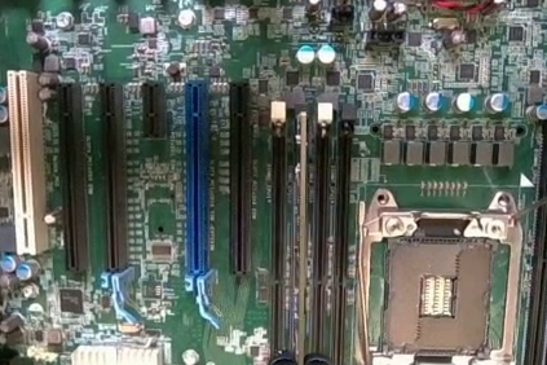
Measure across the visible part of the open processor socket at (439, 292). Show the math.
Real span ≈ 7.7 cm
Opposite edges: (357, 291), (518, 294)
Apparent span = √((518 - 357)² + (294 - 291)²) = 161 px
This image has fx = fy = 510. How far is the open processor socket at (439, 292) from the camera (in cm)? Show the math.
Distance = focal length × real span / apparent span = 510 × 7.7 / 161 = 24.4 cm
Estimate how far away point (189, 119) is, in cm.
23.6
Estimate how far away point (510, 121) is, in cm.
23.3
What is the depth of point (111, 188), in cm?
24.3
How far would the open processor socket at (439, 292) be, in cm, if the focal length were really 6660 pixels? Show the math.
Distance = focal length × real span / apparent span = 6660 × 7.7 / 161 = 318.5 cm
